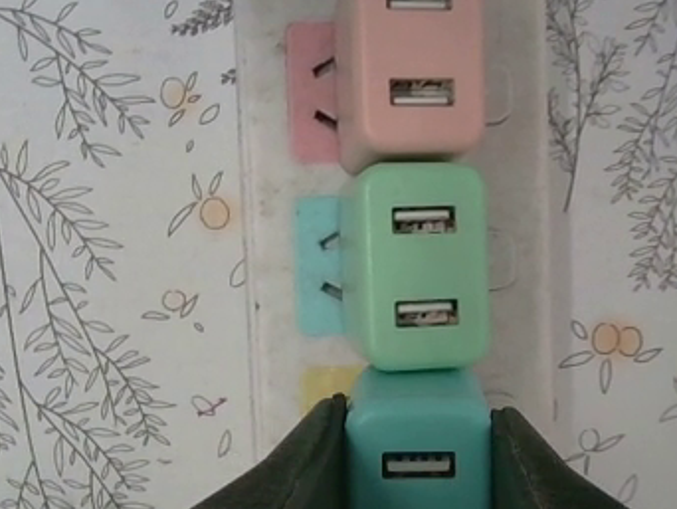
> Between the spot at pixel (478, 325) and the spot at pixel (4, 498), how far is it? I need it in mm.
147mm
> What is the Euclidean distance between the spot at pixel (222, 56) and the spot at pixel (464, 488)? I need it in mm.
142mm
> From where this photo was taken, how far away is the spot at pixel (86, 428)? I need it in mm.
219mm
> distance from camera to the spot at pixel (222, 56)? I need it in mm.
223mm
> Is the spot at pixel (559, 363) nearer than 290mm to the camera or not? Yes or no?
yes
